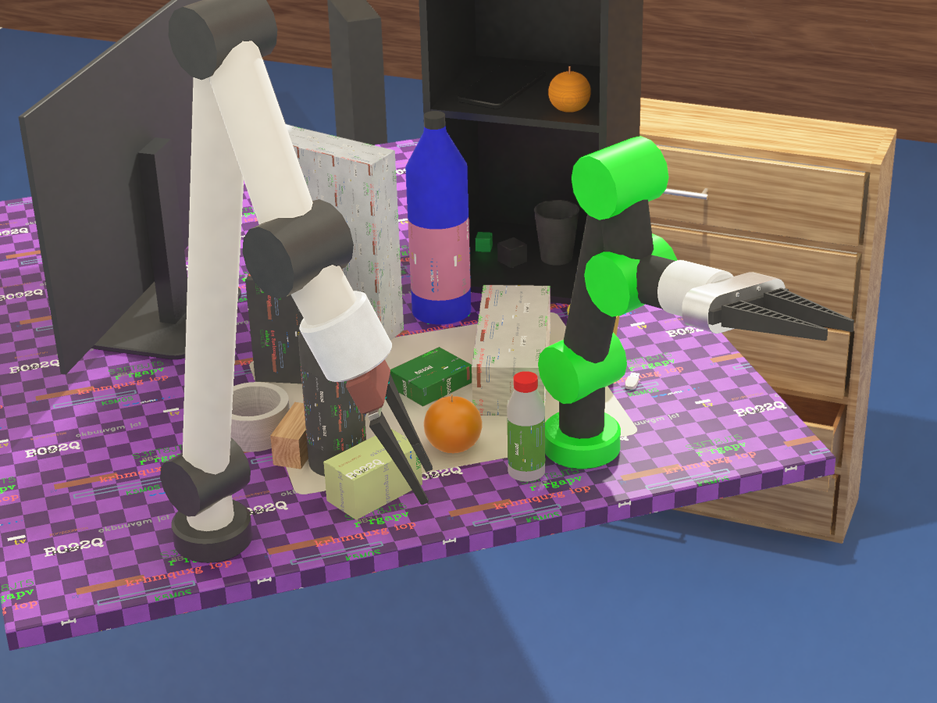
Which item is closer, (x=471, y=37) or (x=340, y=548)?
(x=340, y=548)

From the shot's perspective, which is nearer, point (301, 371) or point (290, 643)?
point (301, 371)

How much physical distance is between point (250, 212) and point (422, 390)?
0.690 meters

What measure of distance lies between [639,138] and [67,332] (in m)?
0.809

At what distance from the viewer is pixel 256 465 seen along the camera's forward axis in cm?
226.9

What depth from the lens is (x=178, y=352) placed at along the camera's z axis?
250.6cm

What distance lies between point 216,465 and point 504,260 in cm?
80.1

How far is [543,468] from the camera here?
7.312 ft

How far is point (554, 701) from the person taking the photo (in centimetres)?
324.5

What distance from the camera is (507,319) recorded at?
2.427 meters

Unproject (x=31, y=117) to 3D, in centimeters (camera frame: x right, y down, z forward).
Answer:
(-53.7, -28.7, 216.4)

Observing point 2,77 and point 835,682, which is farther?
point 2,77

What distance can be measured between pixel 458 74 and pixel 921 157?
3000 millimetres

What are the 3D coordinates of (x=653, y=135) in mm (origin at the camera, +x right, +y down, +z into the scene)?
(352, -411, 3353)

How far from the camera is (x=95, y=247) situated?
7.763 feet

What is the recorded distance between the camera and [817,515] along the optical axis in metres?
3.615

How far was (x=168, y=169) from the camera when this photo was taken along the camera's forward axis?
8.173ft
